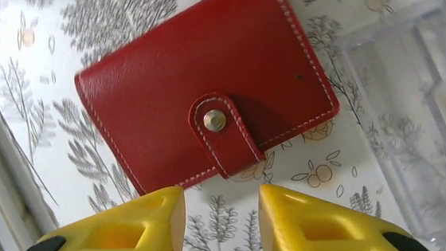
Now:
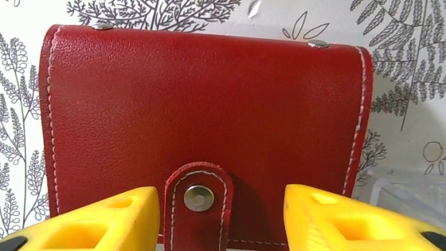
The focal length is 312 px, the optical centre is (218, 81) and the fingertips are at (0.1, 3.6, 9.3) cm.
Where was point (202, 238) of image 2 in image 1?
[238, 150]
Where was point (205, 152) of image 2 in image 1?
[200, 88]
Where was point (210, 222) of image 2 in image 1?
[234, 134]
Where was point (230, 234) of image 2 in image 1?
[257, 138]
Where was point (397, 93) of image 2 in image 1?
out of view
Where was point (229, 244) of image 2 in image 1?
[263, 147]
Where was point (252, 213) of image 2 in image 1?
[261, 113]
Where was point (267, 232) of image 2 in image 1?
[282, 122]
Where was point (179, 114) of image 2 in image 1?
[172, 76]
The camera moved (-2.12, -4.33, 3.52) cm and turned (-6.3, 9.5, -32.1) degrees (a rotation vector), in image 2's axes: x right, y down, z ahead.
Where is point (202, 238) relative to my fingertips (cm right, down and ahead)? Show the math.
Same point in image 1: (238, 150)
Lens distortion: small
Without the rotation = (238, 150) rotated by (6.3, -9.5, 32.1) degrees = (159, 103)
Shift in y = 103 - 238 = -135 px
Pixels from centre = 103 - 81 = 22 px
Depth = (focal length * move down - pixels from centre * move ahead) / shift = (312 * (-4.33) - 22 * 3.52) / (-135) = (-1350.96 - 77.44) / (-135) = -1428.4 / (-135) = 10.6 cm
Right of the camera = (x - centre x) * depth / focal length = (202 - 218) * 10.6 / 312 = -0.5 cm
Down from the camera = (y - centre y) * depth / focal length = (238 - 81) * 10.6 / 312 = 5.3 cm
Offset = (right, down, depth) - fingertips = (-0.5, 5.3, 10.6) - (0.1, 3.6, 9.3) = (-0.6, 1.7, 1.3) cm
Is that point where the fingertips would close? no
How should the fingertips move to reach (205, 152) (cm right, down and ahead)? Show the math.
Same point in image 1: (200, 88)
Lens distortion: small
Without the rotation = (200, 88) rotated by (6.3, -9.5, 32.1) degrees = (158, 30)
Shift in y = 30 - 152 = -122 px
Pixels from centre = 30 - 81 = -51 px
Depth = (focal length * move down - pixels from centre * move ahead) / shift = (312 * (-4.33) - (-51) * 3.52) / (-122) = (-1350.96 - (-179.52)) / (-122) = -1171.44 / (-122) = 9.6 cm
Right of the camera = (x - centre x) * depth / focal length = (205 - 218) * 9.6 / 312 = -0.4 cm
Down from the camera = (y - centre y) * depth / focal length = (152 - 81) * 9.6 / 312 = 2.2 cm
Offset = (right, down, depth) - fingertips = (-0.4, 2.2, 9.6) - (0.1, 3.6, 9.3) = (-0.5, -1.4, 0.3) cm
Is that point where the fingertips would close? maybe
